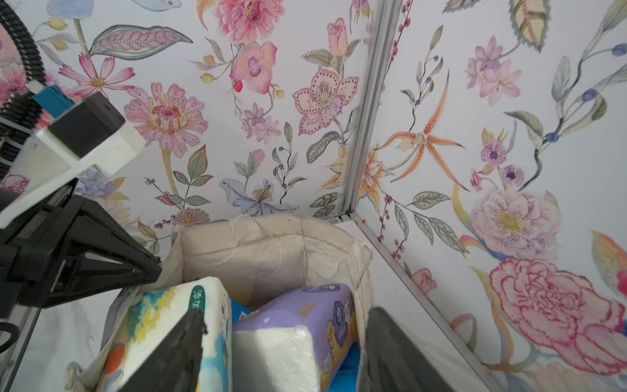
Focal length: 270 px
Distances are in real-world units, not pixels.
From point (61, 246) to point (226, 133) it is 42.5 cm.
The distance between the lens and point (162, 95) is 46.5 cm.
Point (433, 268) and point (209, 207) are 52.1 cm apart.
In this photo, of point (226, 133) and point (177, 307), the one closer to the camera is point (177, 307).
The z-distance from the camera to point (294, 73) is 54.6 cm.
